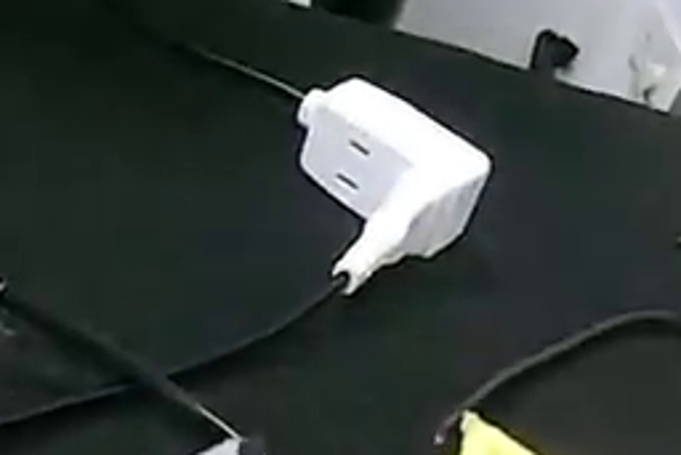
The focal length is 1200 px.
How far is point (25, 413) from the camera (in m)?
0.23
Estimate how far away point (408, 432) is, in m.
0.27
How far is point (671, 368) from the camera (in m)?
0.32
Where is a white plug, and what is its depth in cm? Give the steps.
Pixel: (405, 171)
Endpoints: (371, 84), (423, 257)
Span in the image = sqrt((423 - 371)^2 + (257 - 84)^2) = 181 px
Real span ≈ 5.1 cm
Depth = focal length * real span / span in the image = 1200 * 5.1 / 181 = 33.8 cm
